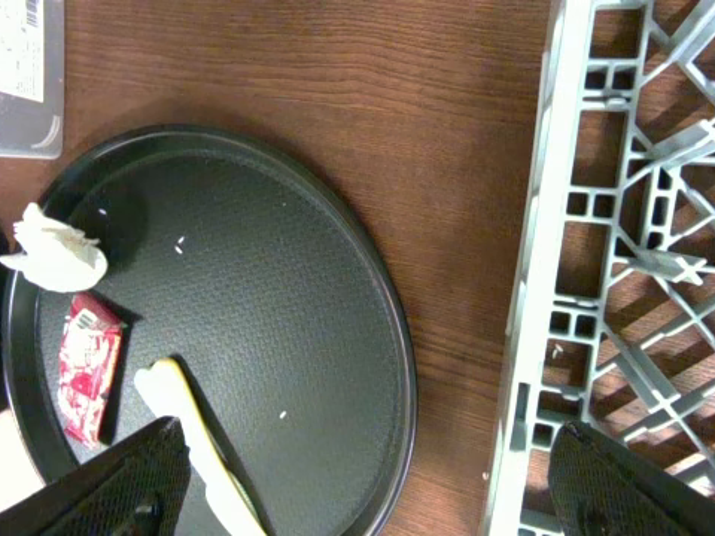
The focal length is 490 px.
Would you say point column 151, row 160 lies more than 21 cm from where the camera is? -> yes
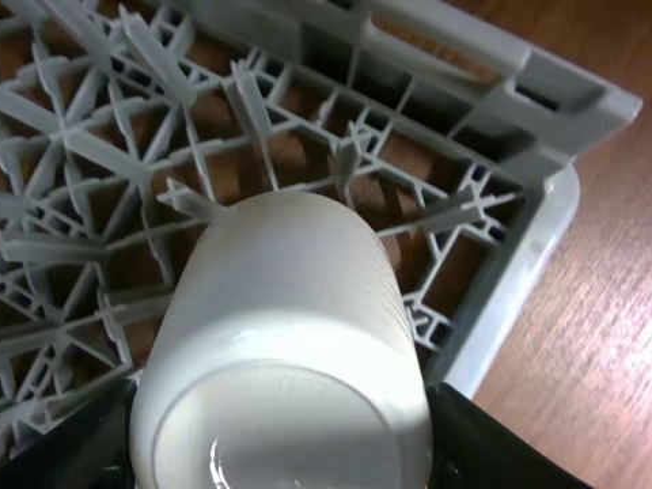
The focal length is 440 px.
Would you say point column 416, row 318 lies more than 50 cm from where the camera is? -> no
